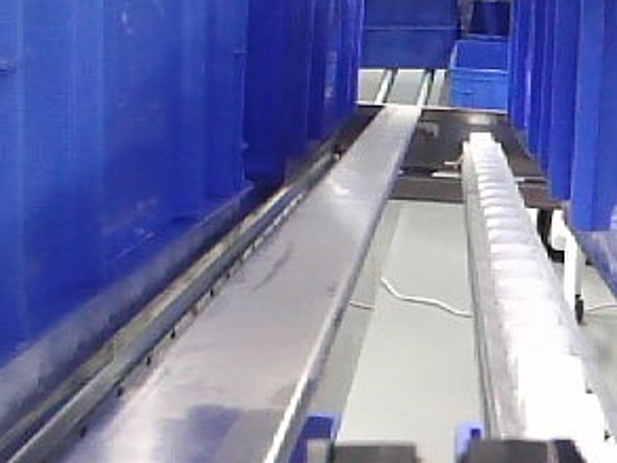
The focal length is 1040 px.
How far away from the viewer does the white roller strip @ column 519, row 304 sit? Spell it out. forty-three centimetres
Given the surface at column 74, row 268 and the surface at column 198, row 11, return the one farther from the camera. the surface at column 198, row 11
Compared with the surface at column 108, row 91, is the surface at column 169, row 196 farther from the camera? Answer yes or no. yes
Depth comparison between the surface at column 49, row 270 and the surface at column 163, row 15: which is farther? the surface at column 163, row 15
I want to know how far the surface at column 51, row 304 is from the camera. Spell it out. thirty-four centimetres
